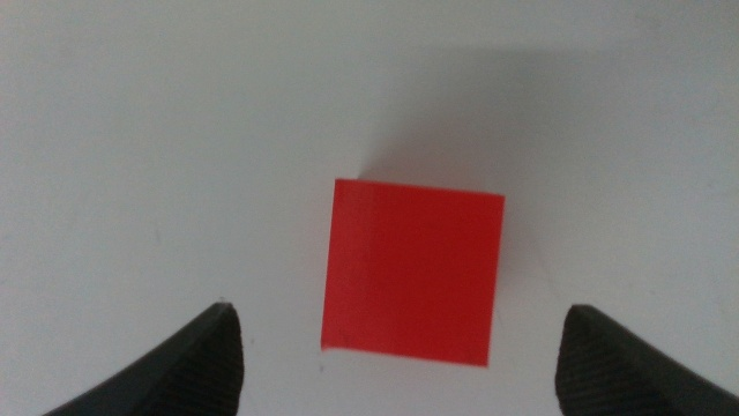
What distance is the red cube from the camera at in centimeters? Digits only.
15.6
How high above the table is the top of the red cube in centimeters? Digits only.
4.1
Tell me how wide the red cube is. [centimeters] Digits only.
5.1
